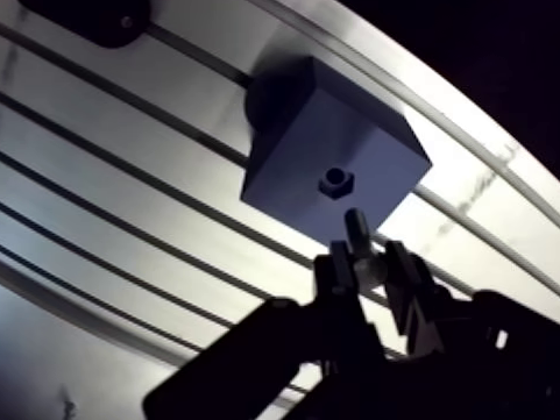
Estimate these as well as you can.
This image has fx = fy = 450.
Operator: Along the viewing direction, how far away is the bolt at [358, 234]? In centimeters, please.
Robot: 18.3 centimeters
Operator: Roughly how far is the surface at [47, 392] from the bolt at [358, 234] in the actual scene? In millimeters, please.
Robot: 483 millimeters
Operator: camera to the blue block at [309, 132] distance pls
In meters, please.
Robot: 0.215 meters
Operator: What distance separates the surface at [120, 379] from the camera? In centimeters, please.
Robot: 43.5 centimeters
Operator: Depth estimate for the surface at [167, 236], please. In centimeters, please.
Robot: 34.2 centimeters
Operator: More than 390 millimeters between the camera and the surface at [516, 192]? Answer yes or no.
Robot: no
